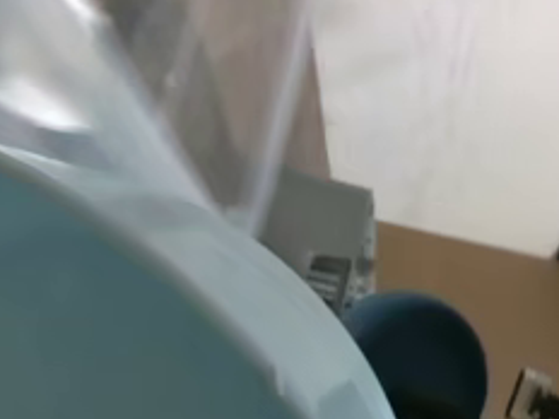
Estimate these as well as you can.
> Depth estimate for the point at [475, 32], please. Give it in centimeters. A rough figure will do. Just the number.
69
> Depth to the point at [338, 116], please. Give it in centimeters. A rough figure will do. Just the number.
92
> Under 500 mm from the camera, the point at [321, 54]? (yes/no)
No.
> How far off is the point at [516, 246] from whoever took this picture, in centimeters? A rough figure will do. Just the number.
116
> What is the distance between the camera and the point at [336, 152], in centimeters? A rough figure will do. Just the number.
102
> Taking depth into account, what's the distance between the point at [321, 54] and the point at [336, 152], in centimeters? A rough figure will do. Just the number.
23
